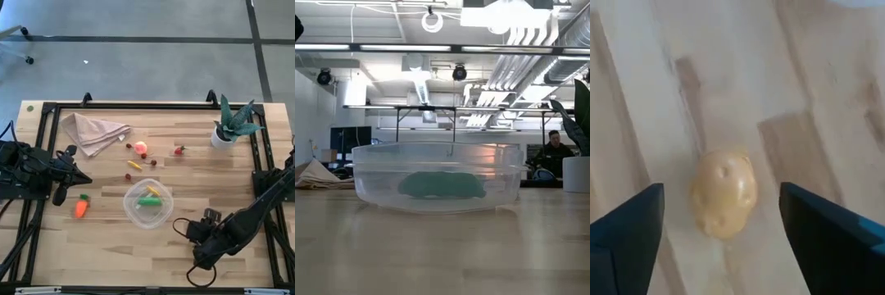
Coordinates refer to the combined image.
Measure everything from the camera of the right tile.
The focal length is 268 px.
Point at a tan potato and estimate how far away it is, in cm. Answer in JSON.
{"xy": [724, 193], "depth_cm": 16.5}
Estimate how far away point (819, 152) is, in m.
0.19
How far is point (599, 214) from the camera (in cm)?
20.0
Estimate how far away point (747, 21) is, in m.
0.19
